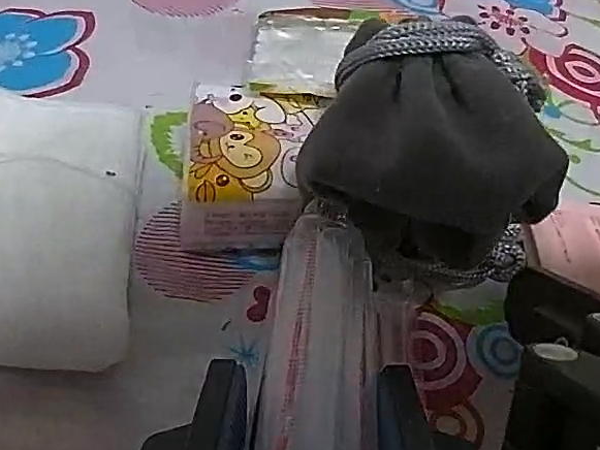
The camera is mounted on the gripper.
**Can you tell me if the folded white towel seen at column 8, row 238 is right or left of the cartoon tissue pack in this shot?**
Left

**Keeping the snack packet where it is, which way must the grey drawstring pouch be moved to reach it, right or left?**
Left

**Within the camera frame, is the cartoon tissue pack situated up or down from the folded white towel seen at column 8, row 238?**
Up

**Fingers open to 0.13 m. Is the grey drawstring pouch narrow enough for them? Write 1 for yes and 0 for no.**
1

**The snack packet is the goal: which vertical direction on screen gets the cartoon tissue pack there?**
Up

